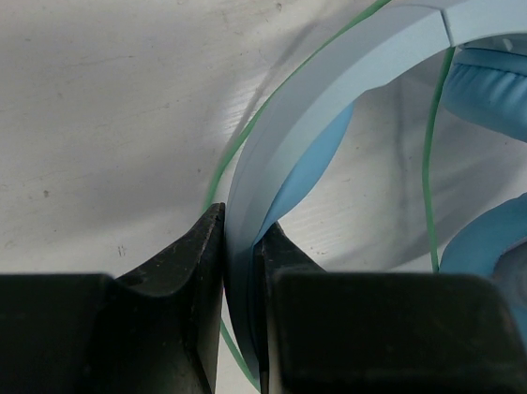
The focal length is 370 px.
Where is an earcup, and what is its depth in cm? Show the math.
Pixel: (504, 92)
Edge pixels: (500, 132), (517, 55)
Size in the image = sqrt((517 - 500)^2 + (132 - 55)^2) = 79 px
True size: about 2.3 cm
Depth = focal length * true size / size in the image = 370 * 2.3 / 79 = 10.8 cm
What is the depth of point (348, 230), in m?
0.217
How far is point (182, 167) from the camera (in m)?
0.176
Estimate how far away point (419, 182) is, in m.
0.216
